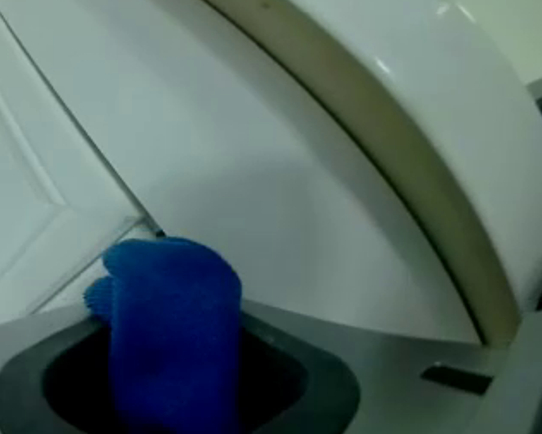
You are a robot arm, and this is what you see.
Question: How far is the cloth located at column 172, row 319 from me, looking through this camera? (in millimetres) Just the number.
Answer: 69

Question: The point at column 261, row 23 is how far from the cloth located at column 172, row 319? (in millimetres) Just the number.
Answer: 106

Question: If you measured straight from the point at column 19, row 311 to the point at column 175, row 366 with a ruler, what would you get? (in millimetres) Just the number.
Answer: 151

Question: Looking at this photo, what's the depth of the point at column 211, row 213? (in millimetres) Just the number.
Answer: 114

